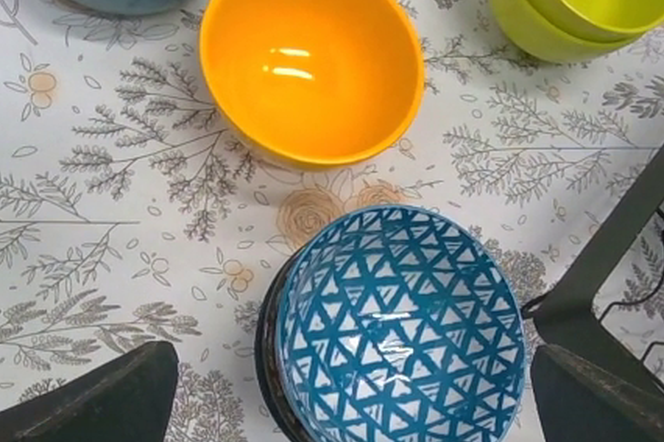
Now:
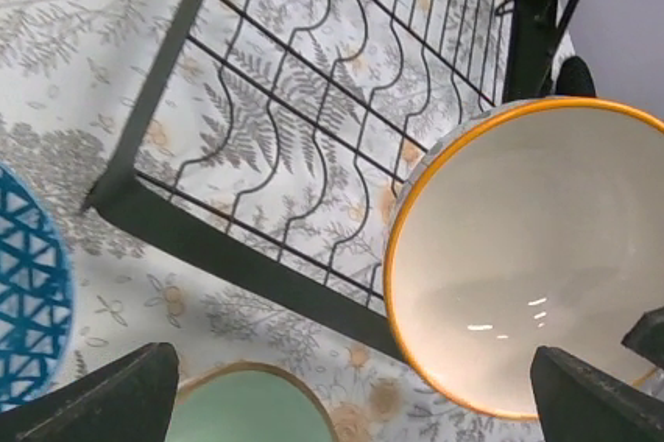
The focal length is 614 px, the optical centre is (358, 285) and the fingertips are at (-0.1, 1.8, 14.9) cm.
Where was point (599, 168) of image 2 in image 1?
out of view
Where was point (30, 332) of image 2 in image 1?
[478, 408]
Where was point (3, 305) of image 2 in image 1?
[460, 380]
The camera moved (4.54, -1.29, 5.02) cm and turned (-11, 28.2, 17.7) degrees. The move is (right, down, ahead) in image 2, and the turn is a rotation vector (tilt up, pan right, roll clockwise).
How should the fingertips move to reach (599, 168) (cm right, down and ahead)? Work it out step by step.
Same point in image 1: out of view, so can't triangulate
Depth by eye ≈ 20.1 cm
Right of the camera = (x − centre x) × depth ÷ focal length = (599 − 358) × 20.1 ÷ 614 = 7.9 cm
Down from the camera = (y − centre y) × depth ÷ focal length = (168 − 285) × 20.1 ÷ 614 = -3.8 cm
From the fingertips = (right, down, depth) − fingertips = (7.9, -3.8, 20.1) − (-0.1, 1.8, 14.9) = (8.0, -5.6, 5.2) cm
Would the fingertips close on that exact spot? no
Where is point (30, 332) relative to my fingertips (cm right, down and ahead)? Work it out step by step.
Same point in image 1: (478, 408)
Lens distortion: small
Without the rotation = (478, 408) rotated by (11, -28.2, -17.7) degrees = (187, 294)
Parallax in x = 187 − 30 = 157 px
Pixels from centre = 187 − 358 = -171 px
Depth = (focal length × move right − pixels from centre × move ahead) ÷ parallax = (614 × 4.54 − (-171) × 5.02) ÷ 157 = (2787.56 − (-858.42)) ÷ 157 = 3645.98 ÷ 157 = 23.2 cm
Right of the camera = (x − centre x) × depth ÷ focal length = (30 − 358) × 23.2 ÷ 614 = -12.4 cm
Down from the camera = (y − centre y) × depth ÷ focal length = (332 − 285) × 23.2 ÷ 614 = 1.8 cm
From the fingertips = (right, down, depth) − fingertips = (-12.4, 1.8, 23.2) − (-0.1, 1.8, 14.9) = (-12.3, 0.0, 8.3) cm
Would the fingertips close on that exact spot? no
